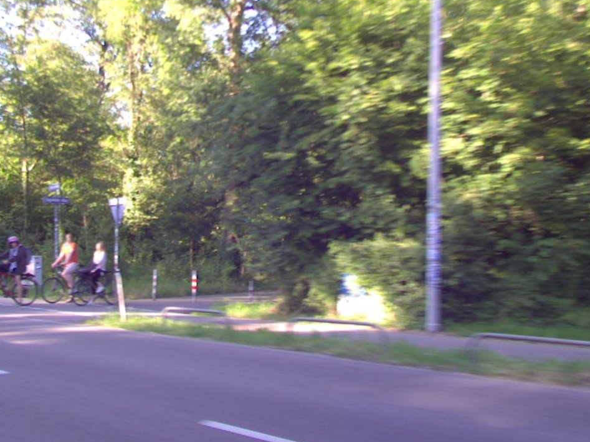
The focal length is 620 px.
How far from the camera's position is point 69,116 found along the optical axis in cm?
2402

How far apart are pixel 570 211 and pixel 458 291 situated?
335cm

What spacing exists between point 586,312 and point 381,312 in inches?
140

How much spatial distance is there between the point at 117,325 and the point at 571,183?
8483 mm

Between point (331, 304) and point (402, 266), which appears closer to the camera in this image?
point (402, 266)

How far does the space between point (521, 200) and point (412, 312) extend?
3064 mm

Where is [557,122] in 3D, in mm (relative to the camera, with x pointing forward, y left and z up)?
(14397, -5685, 2075)

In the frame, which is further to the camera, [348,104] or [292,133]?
[292,133]

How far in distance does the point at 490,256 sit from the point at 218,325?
5.20 m

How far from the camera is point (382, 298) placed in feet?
41.2

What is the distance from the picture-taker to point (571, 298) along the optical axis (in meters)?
11.8

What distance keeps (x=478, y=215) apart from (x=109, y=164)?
23198 mm

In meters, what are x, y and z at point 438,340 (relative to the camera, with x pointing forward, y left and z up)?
(9.88, -2.19, -1.80)

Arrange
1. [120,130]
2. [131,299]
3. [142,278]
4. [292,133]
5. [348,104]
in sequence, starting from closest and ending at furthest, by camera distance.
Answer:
[348,104] < [292,133] < [131,299] < [142,278] < [120,130]

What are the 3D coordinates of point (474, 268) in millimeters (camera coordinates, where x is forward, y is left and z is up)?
(11756, -3230, -838)

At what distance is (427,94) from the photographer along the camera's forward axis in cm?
1375

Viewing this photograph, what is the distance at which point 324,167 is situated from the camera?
15122mm

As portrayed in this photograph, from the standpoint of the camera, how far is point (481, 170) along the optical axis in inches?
517

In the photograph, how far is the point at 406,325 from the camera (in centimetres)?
1153

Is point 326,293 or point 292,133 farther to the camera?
point 292,133

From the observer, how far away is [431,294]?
11463 millimetres

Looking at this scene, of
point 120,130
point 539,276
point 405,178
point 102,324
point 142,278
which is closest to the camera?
point 102,324

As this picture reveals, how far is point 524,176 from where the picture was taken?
39.3 feet
